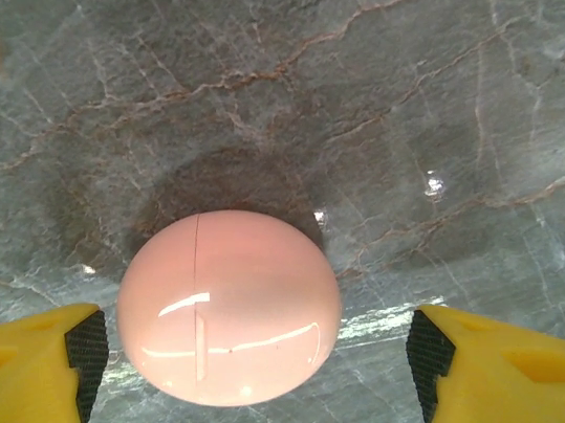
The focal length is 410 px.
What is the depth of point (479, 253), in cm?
10.2
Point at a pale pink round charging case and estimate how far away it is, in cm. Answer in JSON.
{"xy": [229, 305], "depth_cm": 7.8}
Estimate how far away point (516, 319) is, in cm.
11.3
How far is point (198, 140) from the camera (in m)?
0.087
